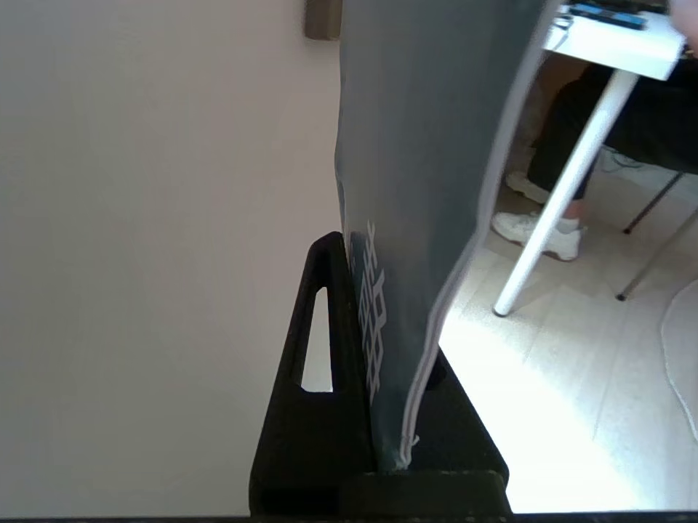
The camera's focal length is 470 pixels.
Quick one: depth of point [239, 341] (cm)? 41.1cm
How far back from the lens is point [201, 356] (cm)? 38.4cm
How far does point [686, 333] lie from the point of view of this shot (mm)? 1482mm
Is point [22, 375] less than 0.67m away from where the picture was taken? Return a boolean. true
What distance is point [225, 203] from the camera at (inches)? 12.1in
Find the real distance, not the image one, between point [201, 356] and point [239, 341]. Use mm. 39mm
